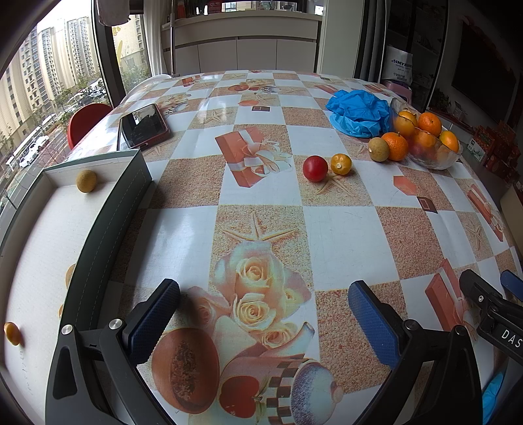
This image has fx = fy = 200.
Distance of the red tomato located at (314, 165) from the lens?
Roughly 15.5 centimeters from the viewpoint.
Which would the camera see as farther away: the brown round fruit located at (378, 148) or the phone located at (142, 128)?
The phone is farther.
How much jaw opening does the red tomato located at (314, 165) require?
roughly 2.1 centimeters
